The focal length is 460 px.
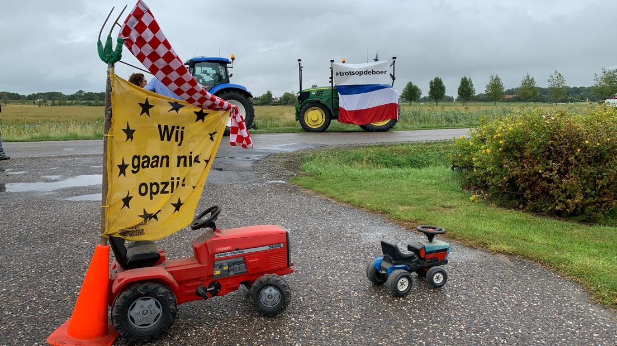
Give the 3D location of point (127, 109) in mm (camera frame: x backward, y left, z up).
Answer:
(-3076, 1214, 425)

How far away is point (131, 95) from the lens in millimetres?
3072

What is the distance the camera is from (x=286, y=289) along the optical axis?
3457 mm

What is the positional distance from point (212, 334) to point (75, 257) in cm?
222

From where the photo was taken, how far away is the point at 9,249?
15.8 ft

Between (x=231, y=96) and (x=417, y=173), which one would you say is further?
(x=231, y=96)

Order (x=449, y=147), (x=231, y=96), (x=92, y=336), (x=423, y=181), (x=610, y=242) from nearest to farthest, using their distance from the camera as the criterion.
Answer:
(x=92, y=336)
(x=610, y=242)
(x=423, y=181)
(x=449, y=147)
(x=231, y=96)

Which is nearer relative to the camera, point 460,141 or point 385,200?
point 385,200

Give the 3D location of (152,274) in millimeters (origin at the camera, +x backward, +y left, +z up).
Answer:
(-3156, 1073, -697)

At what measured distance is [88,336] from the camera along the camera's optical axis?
3.04 m

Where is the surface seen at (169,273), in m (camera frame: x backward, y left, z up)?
(-3.28, 1.00, -0.72)

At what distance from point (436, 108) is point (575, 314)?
3163cm

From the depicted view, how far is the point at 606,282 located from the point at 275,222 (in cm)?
358

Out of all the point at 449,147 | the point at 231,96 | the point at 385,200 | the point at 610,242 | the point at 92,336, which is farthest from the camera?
the point at 231,96

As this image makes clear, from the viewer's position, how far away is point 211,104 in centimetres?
347

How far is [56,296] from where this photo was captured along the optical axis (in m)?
3.74

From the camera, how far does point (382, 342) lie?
311 cm

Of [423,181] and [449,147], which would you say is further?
[449,147]

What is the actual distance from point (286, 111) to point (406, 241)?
24.1 metres

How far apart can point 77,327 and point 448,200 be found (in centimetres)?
551

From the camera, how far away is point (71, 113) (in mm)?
43750

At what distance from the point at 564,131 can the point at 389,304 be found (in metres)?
4.43

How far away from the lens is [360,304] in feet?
12.0
